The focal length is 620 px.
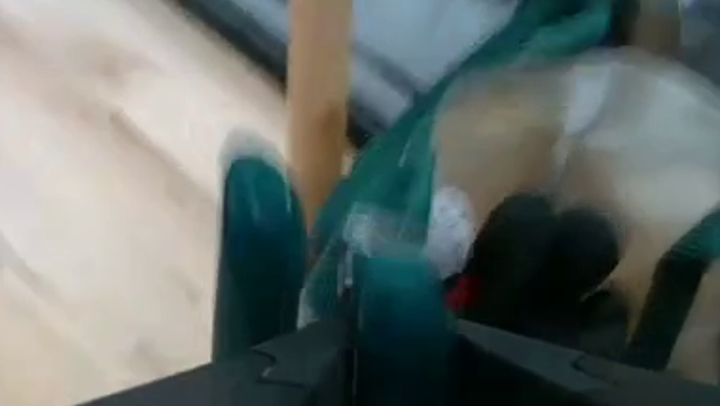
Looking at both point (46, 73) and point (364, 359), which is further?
point (46, 73)

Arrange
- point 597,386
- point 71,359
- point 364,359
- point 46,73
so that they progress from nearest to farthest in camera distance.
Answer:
point 597,386, point 364,359, point 71,359, point 46,73

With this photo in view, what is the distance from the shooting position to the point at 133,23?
37.2 centimetres

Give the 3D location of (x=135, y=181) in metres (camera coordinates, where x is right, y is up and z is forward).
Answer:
(-0.105, 0.010, 0.287)

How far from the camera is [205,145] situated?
1.047 ft

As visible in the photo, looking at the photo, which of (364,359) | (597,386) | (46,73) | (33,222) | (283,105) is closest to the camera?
(597,386)

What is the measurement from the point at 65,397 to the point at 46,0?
9.95 inches

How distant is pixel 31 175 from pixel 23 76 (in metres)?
0.071

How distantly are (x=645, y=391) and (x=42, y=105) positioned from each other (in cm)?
31.1

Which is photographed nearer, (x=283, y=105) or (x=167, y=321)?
(x=167, y=321)

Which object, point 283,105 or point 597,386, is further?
point 283,105

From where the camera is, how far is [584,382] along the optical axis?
0.211 ft

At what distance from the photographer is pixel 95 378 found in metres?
0.215

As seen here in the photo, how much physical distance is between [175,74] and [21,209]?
0.414 ft

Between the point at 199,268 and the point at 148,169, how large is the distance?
2.49 inches

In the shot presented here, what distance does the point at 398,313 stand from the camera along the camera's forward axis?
0.088 m

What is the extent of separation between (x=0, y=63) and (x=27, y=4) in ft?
0.193

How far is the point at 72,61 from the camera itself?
13.06 inches

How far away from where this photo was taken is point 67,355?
218 mm

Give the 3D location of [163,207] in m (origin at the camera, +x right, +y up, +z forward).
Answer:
(-0.090, -0.002, 0.281)

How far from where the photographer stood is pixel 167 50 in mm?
365

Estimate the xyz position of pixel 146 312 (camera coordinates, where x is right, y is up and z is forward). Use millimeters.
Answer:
(-85, -43, 241)

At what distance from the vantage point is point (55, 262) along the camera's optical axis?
24.4cm
